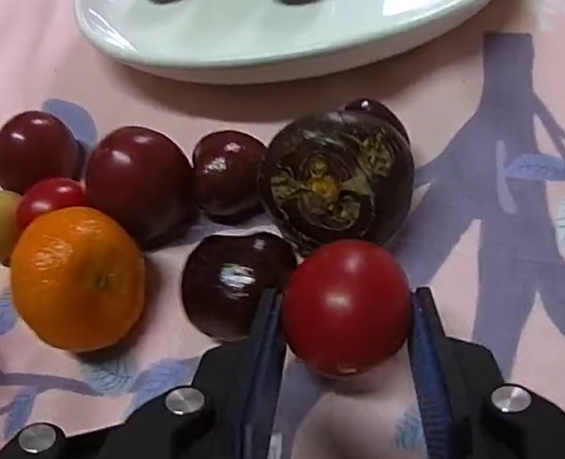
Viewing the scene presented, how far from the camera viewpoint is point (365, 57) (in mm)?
184

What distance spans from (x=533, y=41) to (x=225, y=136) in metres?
0.14

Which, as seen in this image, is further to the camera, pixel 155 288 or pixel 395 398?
pixel 155 288

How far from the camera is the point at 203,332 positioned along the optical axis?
15.0 cm

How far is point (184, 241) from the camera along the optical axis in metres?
0.18

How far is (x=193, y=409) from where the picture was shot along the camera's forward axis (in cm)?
8.0

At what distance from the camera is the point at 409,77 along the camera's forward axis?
201 millimetres

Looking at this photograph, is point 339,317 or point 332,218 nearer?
point 339,317

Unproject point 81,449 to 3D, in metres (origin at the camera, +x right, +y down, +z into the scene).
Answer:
(-0.035, 0.038, 0.076)

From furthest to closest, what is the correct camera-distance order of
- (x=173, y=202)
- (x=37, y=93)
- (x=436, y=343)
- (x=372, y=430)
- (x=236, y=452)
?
(x=37, y=93)
(x=173, y=202)
(x=372, y=430)
(x=436, y=343)
(x=236, y=452)

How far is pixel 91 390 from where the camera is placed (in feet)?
0.50

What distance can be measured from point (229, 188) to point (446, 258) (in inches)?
2.92

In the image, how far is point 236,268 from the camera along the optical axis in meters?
0.14

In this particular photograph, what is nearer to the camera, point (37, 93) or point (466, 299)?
point (466, 299)

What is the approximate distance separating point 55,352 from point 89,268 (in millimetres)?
44

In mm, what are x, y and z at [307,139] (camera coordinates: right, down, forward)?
(7, -26, 146)

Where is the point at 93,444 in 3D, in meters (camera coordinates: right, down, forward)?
(-0.033, 0.037, 0.078)

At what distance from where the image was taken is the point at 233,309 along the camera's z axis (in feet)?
0.46

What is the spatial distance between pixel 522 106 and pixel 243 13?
14.7 cm

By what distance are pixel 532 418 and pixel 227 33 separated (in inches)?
8.68

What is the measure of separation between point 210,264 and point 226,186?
0.114ft

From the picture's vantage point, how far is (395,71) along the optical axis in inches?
8.04

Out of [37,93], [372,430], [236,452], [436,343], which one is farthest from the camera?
[37,93]
